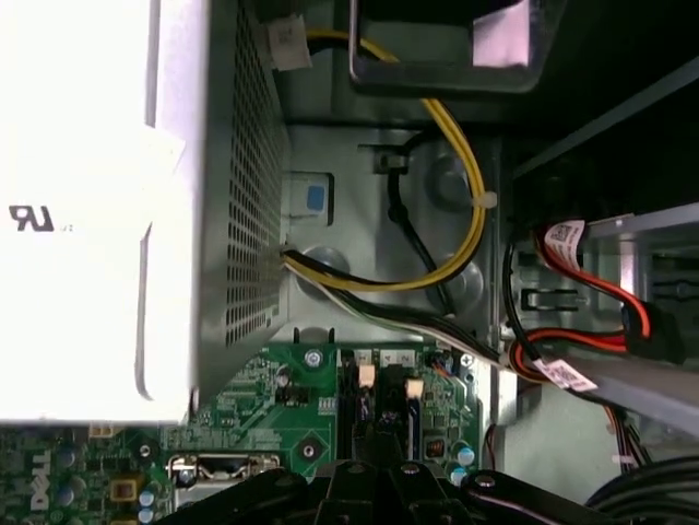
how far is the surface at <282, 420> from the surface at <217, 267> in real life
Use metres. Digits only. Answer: 0.147
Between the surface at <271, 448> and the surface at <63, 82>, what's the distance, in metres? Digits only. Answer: 0.178
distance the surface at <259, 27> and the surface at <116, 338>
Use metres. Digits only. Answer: 0.087
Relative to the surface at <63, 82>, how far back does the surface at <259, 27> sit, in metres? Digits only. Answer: 0.048
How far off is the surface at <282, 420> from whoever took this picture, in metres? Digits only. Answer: 0.202
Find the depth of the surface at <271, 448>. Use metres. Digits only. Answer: 0.201
